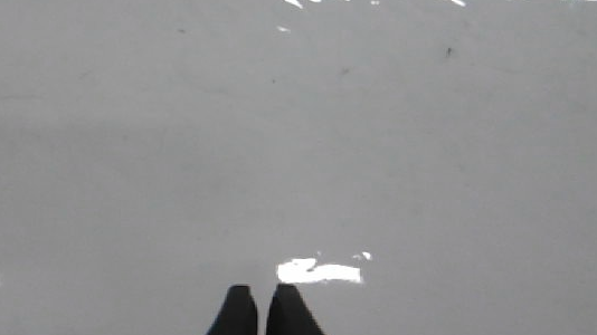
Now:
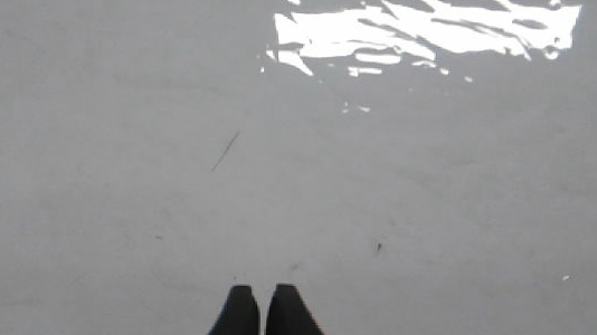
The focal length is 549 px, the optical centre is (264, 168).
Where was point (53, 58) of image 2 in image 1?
out of view
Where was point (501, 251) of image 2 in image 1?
[595, 68]
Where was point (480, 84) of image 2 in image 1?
out of view
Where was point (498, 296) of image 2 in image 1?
[587, 120]
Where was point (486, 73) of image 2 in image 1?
out of view
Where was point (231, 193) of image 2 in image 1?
out of view
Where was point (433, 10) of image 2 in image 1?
out of view
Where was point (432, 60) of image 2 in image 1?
out of view
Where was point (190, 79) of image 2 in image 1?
out of view
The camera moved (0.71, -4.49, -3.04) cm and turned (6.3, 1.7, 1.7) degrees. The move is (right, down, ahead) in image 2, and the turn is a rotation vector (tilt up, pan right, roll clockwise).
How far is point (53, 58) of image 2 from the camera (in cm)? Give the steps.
Match in image 1: out of view, so can't triangulate
Estimated depth ≈ 20.3 cm
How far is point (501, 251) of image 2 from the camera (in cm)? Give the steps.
Match in image 1: (595, 68)
Lens distortion: small
Without the rotation = (595, 68) rotated by (-6.3, -1.7, -1.7) degrees = (566, 121)
Parallax in y = 121 − 251 = -130 px
Pixels from centre = 121 − 168 = -47 px
Depth = (focal length × move down − pixels from centre × move ahead) ÷ parallax = (549 × (-4.49) − (-47) × (-3.04)) ÷ (-130) = (-2465.01 − 142.88) ÷ (-130) = -2607.89 ÷ (-130) = 20.1 cm
